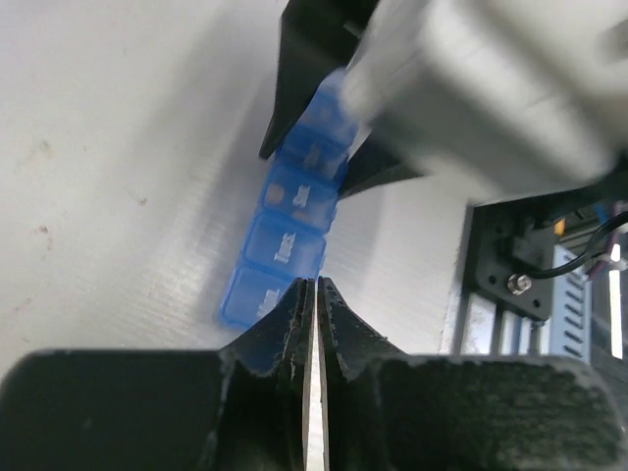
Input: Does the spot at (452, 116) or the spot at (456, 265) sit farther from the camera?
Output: spot at (456, 265)
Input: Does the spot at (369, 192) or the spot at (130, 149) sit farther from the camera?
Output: spot at (369, 192)
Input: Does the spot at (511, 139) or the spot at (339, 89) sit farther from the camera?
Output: spot at (339, 89)
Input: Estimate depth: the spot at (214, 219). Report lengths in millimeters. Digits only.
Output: 200
